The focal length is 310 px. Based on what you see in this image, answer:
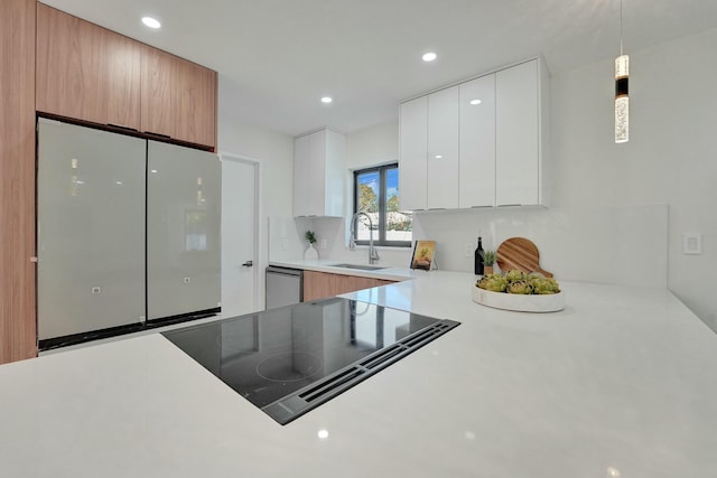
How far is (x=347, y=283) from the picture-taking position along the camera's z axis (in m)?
2.64

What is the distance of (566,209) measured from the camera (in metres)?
2.18

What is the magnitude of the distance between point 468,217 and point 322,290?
57.4 inches

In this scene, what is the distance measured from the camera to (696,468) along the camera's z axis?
16.0 inches

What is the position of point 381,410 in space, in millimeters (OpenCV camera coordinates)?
(40, 299, 537)

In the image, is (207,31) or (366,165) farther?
(366,165)

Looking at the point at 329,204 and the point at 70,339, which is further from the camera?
the point at 329,204

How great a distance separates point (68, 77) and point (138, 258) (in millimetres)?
1036

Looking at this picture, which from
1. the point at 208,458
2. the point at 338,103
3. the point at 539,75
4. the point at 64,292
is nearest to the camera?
the point at 208,458

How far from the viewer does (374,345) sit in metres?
0.87

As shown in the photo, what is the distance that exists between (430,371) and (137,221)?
192 cm

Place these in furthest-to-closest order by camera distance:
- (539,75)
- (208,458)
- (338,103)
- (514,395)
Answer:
(338,103) → (539,75) → (514,395) → (208,458)

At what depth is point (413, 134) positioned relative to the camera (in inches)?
102

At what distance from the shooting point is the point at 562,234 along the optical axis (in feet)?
7.15

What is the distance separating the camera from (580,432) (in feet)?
1.58

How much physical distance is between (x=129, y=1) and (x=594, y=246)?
3.07m

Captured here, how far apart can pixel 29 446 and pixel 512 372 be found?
841 millimetres

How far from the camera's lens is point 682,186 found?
183 cm

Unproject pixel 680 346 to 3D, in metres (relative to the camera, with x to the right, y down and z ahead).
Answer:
(0.90, 0.30, 0.86)

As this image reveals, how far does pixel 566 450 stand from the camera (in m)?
0.44

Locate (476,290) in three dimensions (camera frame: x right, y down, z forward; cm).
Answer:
(53, 23, 139)

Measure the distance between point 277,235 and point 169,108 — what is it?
5.82 feet

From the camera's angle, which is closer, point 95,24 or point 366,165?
point 95,24
